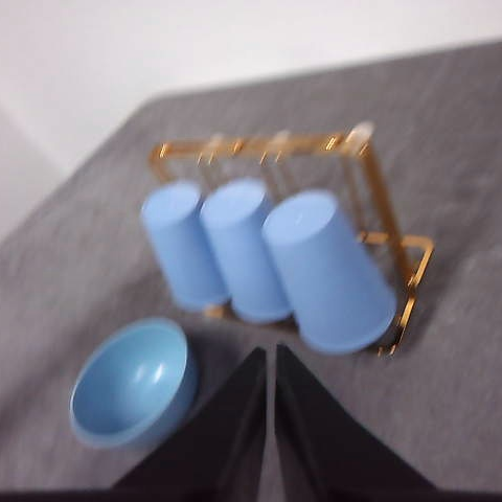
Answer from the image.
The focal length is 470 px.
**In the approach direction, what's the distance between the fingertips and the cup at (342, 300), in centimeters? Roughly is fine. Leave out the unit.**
20

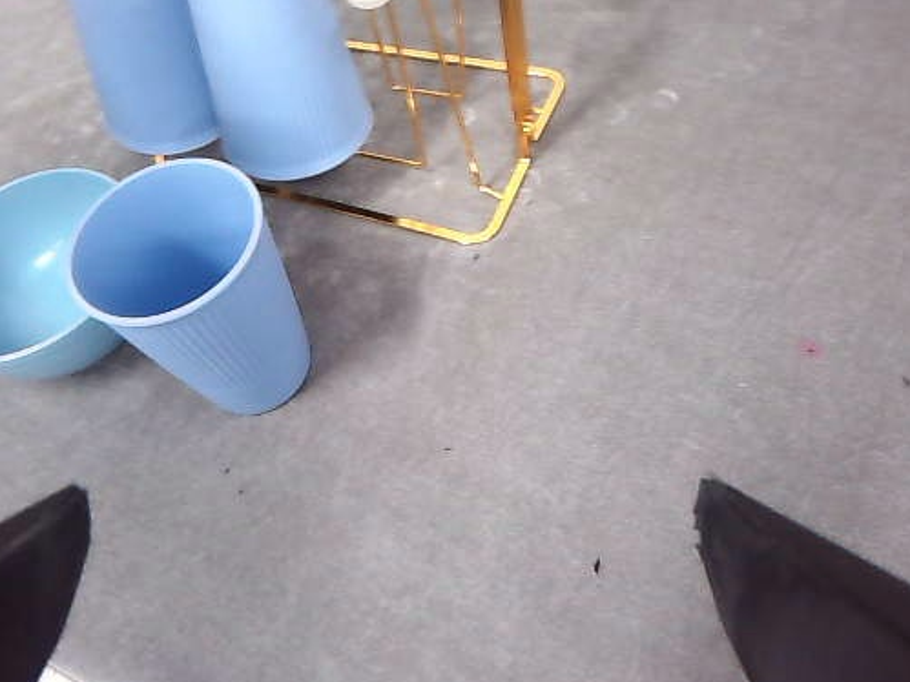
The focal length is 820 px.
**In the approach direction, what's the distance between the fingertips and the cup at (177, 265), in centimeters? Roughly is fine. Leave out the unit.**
26

